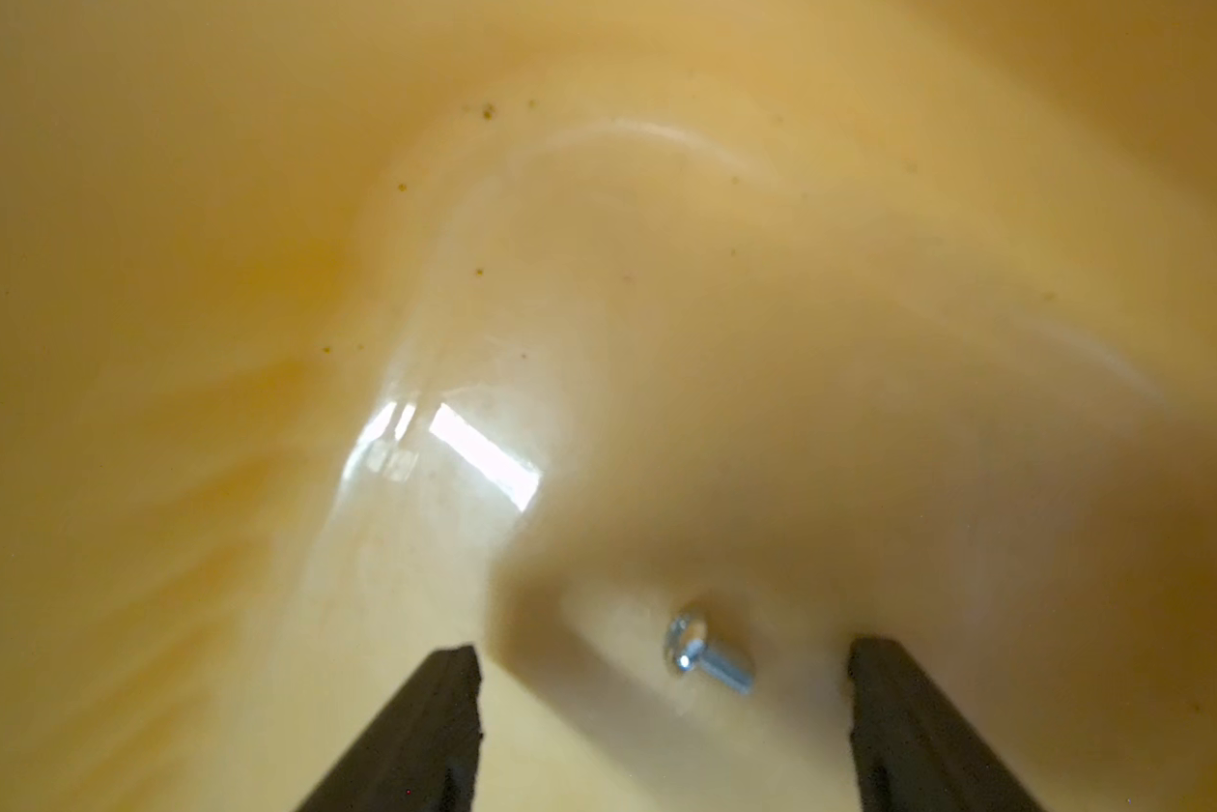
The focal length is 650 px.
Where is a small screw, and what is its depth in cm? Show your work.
Location: (692, 651)
Opposite edges: (670, 623), (730, 688)
Size in the image = √((730 - 670)² + (688 - 623)²) = 88 px
Real size ≈ 1.4 cm
Distance = focal length · real size / size in the image = 650 · 1.4 / 88 = 10.3 cm
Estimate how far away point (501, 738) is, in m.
0.113
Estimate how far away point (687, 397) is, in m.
0.098
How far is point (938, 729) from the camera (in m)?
0.074
